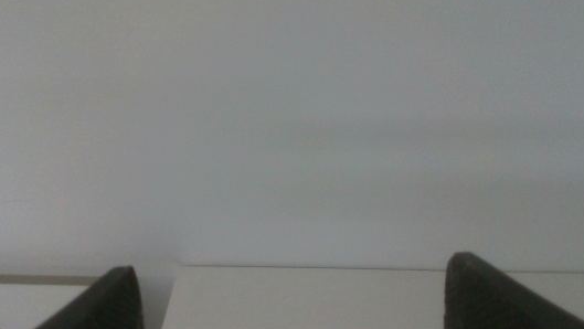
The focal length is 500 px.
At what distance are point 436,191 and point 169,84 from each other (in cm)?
32.9

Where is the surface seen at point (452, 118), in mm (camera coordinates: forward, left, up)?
(530, -169, 48)

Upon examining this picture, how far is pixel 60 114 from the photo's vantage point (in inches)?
21.44

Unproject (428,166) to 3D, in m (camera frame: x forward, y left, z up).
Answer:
(0.571, -0.156, -0.002)

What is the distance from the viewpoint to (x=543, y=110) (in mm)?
521

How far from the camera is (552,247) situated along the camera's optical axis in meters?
0.648

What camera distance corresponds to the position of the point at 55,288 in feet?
2.366

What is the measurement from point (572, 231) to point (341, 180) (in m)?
0.300

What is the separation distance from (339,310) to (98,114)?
38.1cm

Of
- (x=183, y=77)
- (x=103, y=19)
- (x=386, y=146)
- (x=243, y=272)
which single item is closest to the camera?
(x=103, y=19)

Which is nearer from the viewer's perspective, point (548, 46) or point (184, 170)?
point (548, 46)

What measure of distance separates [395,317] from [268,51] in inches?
14.72

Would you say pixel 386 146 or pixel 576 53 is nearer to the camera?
pixel 576 53

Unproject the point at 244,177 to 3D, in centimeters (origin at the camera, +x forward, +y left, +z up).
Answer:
(59.3, 5.7, -1.5)

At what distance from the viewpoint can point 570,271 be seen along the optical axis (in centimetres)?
67.1

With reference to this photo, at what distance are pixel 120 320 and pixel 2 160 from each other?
57.8 centimetres

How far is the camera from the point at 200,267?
0.710 m

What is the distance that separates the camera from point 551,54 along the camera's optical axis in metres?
0.481

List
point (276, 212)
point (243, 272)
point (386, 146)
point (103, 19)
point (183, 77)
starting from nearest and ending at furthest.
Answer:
point (103, 19)
point (183, 77)
point (386, 146)
point (276, 212)
point (243, 272)

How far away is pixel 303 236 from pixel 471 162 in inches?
9.10

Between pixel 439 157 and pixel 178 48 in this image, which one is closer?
pixel 178 48

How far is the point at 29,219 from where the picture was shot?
0.654 meters

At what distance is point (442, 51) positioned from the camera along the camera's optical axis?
1.581 ft
